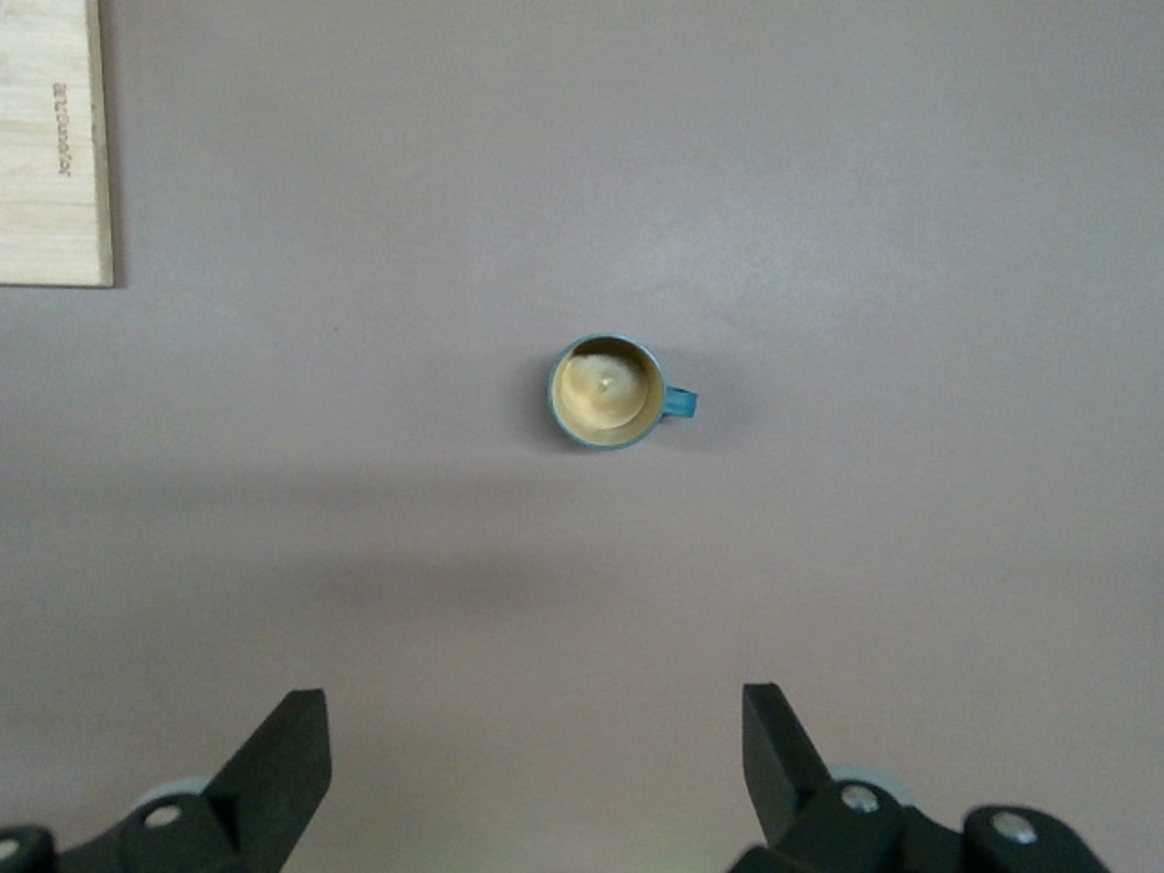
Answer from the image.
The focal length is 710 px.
To bring the cutting board at (55,173) to the horizontal middle of the image, push it to the right.
For the cutting board at (55,173) to get to the cup, it must be dragged across the image to the right.
The vertical direction in the picture that takes the cutting board at (55,173) to the cup is down.
